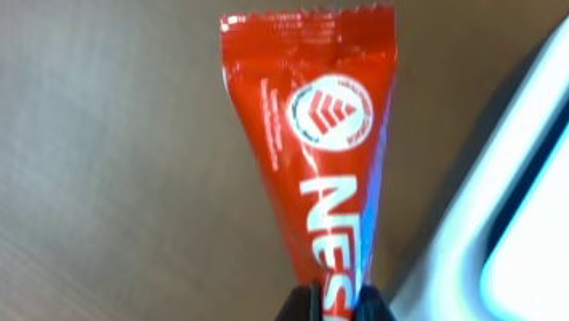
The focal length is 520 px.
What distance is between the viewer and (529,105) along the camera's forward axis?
117 mm

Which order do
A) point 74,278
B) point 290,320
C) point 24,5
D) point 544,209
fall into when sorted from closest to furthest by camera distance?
1. point 290,320
2. point 544,209
3. point 74,278
4. point 24,5

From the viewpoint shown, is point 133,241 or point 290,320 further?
point 133,241

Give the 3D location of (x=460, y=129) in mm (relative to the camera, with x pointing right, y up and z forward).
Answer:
(68, 12, 195)

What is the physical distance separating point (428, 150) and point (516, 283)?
8.3cm

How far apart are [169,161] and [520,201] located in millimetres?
121

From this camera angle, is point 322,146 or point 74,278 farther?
point 74,278

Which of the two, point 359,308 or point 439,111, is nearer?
point 359,308

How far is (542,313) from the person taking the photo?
0.115 meters

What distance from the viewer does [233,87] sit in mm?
99

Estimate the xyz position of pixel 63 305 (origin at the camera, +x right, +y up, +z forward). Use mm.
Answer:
(-71, -47, 181)

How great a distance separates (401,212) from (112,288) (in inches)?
4.00

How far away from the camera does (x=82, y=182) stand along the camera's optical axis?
190mm

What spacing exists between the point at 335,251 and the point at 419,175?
0.109 m

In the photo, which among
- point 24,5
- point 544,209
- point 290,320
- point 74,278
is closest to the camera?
point 290,320

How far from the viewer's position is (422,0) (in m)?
0.206

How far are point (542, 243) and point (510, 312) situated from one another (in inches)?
0.68

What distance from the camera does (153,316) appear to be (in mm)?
180

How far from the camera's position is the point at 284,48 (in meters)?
0.097

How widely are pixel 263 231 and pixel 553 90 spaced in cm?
10.7

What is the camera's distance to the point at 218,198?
18.9 centimetres

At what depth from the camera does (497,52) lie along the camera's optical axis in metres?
0.201

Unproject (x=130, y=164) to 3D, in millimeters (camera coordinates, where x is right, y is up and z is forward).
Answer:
(-54, -1, 191)
